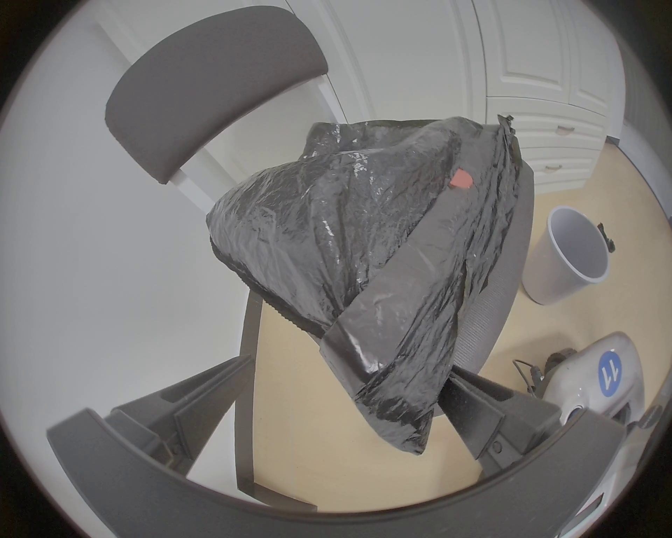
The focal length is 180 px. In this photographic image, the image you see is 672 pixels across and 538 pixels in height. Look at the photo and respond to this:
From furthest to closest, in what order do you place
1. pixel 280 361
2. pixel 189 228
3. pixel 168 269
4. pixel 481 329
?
pixel 280 361, pixel 189 228, pixel 168 269, pixel 481 329

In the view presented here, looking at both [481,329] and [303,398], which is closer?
[481,329]

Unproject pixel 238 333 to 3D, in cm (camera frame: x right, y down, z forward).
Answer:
(-39.1, 25.8, 64.7)

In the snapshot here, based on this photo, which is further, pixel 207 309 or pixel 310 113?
pixel 207 309

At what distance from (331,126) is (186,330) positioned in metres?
0.691

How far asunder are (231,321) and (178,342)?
227mm

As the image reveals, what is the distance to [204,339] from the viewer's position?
50.6 cm

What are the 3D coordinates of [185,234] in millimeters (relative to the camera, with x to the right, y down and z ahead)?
(-522, -121, 512)

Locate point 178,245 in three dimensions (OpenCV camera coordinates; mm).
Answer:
(-523, -80, 482)

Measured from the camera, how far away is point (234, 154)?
44.0 centimetres

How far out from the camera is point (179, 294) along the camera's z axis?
1.505 ft

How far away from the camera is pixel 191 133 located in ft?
0.568

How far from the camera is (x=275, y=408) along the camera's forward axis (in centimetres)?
55.5

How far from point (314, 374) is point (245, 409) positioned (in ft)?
1.088

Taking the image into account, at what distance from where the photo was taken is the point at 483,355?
111 mm

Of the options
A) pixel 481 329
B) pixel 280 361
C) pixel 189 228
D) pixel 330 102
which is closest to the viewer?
pixel 481 329

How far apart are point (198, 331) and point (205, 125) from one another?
1.913 feet

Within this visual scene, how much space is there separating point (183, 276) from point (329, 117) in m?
0.627

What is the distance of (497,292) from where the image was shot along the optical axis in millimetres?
119

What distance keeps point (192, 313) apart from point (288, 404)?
458 millimetres

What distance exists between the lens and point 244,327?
2.245 feet

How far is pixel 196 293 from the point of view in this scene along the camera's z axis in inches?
20.54

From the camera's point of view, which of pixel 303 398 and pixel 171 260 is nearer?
pixel 171 260
